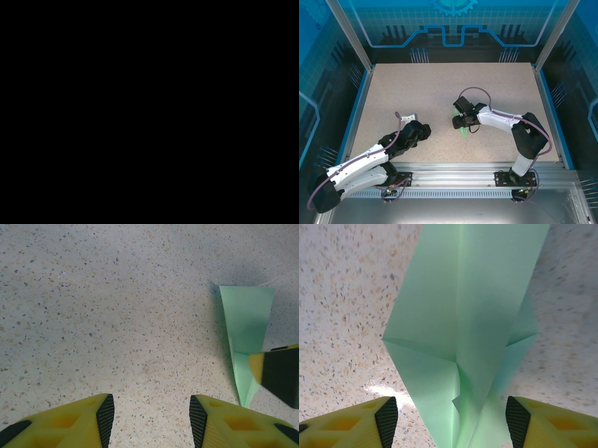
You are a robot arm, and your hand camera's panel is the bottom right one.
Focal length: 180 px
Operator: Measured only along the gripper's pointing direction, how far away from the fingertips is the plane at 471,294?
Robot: Roughly 5.7 cm
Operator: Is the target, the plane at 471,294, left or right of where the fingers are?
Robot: Right
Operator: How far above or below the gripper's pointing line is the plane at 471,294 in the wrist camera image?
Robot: Up 4.4 cm
